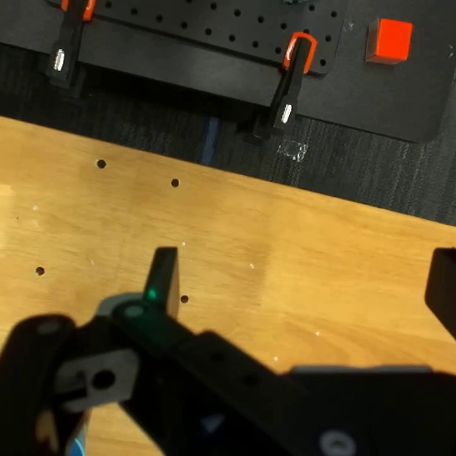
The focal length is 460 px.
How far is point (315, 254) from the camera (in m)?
0.546
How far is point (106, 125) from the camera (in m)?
1.224
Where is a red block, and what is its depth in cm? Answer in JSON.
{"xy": [389, 42], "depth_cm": 50.4}
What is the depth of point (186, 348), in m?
0.092
